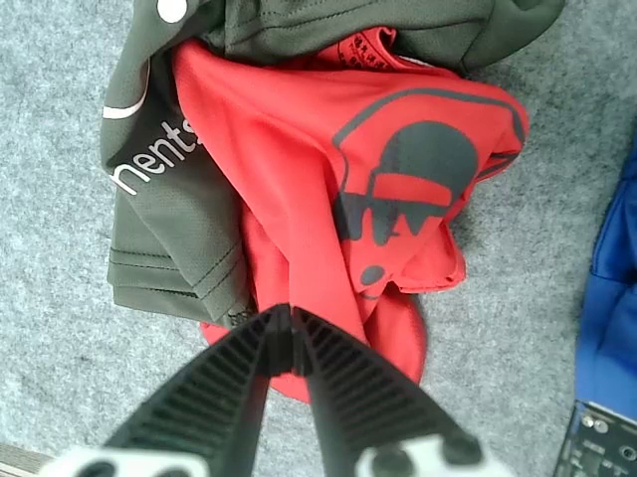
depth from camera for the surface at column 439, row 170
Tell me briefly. Around 6.4 inches.
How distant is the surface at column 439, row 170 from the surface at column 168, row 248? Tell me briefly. 4.5 inches or so.
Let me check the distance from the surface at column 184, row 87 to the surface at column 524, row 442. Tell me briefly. Straight line: 9.8 inches.
